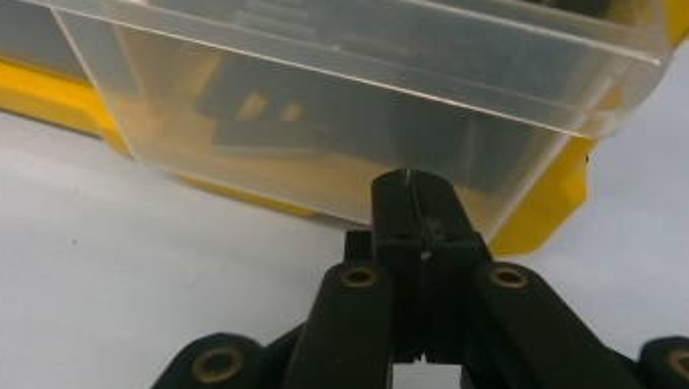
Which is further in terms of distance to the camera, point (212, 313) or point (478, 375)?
point (212, 313)

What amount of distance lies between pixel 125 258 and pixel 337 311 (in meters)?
0.111

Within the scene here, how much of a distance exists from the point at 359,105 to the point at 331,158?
16 mm

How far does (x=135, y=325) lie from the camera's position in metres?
0.138

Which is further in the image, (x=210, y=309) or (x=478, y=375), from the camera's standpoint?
(x=210, y=309)

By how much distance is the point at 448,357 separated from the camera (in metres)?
0.079

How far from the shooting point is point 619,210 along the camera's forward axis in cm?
17.4

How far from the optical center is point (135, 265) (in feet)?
0.486

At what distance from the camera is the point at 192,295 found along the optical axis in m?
0.144

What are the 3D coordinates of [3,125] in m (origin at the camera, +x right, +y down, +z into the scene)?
(-0.133, -0.027, 0.174)

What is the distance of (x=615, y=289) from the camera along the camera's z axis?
15.5 cm

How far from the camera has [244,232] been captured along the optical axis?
0.516 ft

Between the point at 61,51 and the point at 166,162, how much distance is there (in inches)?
1.89

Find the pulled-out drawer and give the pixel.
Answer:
[341, 73]

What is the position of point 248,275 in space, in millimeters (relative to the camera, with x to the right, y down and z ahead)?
(-32, 27, 149)

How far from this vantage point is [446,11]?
6.2cm

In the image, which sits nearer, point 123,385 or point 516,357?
point 516,357

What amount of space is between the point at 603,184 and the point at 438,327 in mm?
142
